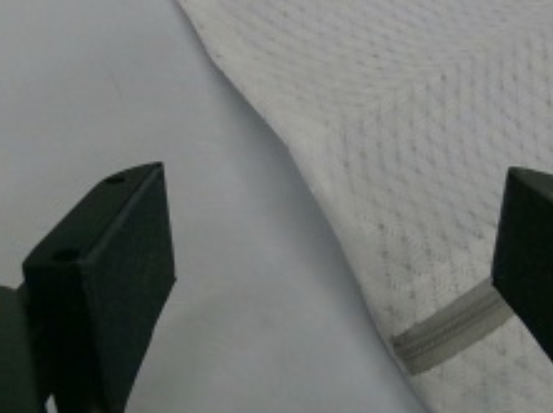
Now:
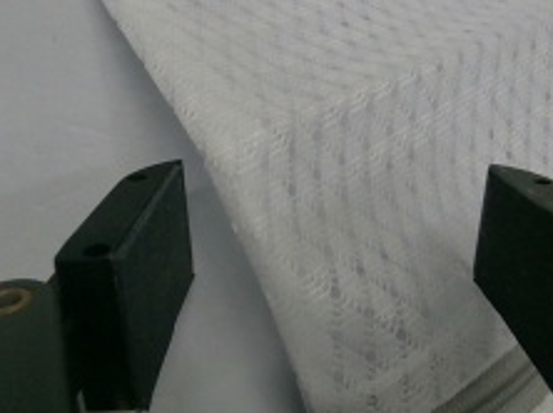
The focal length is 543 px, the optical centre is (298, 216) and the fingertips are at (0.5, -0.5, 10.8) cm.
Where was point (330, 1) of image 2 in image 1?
[363, 41]
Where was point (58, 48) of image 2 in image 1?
[186, 93]
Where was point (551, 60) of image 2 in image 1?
[531, 63]
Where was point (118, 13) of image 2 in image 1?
[222, 65]
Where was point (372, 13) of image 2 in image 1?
[394, 46]
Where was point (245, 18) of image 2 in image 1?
[305, 60]
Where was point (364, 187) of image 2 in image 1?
[397, 162]
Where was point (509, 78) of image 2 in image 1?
[499, 79]
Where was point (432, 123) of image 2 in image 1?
[442, 115]
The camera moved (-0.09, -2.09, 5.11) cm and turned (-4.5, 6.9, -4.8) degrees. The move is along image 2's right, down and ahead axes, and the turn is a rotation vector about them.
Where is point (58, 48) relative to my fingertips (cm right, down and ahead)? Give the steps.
Match in image 1: (186, 93)
Lens distortion: small
Without the rotation = (186, 93) rotated by (4.5, -6.9, 4.8) degrees = (126, 30)
Parallax in x = 126 - 58 = 68 px
Pixels from centre = 126 - 298 = -172 px
Depth = (focal length * move right - pixels from centre * move ahead) / parallax = (543 * (-0.09) - (-172) * 5.11) / 68 = (-48.87 - (-878.92)) / 68 = 830.05 / 68 = 12.2 cm
Right of the camera = (x - centre x) * depth / focal length = (58 - 298) * 12.2 / 543 = -5.4 cm
Down from the camera = (y - centre y) * depth / focal length = (48 - 216) * 12.2 / 543 = -3.8 cm
Offset = (right, down, depth) - fingertips = (-5.4, -3.8, 12.2) - (0.5, -0.5, 10.8) = (-5.9, -3.3, 1.4) cm
Between the fingers? no
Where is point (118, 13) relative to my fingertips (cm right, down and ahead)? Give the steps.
Match in image 1: (222, 65)
Lens distortion: small
Without the rotation = (222, 65) rotated by (4.5, -6.9, 4.8) degrees = (167, 5)
Parallax in x = 167 - 118 = 49 px
Pixels from centre = 167 - 298 = -131 px
Depth = (focal length * move right - pixels from centre * move ahead) / parallax = (543 * (-0.09) - (-131) * 5.11) / 49 = (-48.87 - (-669.41)) / 49 = 620.54 / 49 = 12.7 cm
Right of the camera = (x - centre x) * depth / focal length = (118 - 298) * 12.7 / 543 = -4.2 cm
Down from the camera = (y - centre y) * depth / focal length = (13 - 216) * 12.7 / 543 = -4.7 cm
Offset = (right, down, depth) - fingertips = (-4.2, -4.7, 12.7) - (0.5, -0.5, 10.8) = (-4.7, -4.2, 1.9) cm
Between the fingers? no
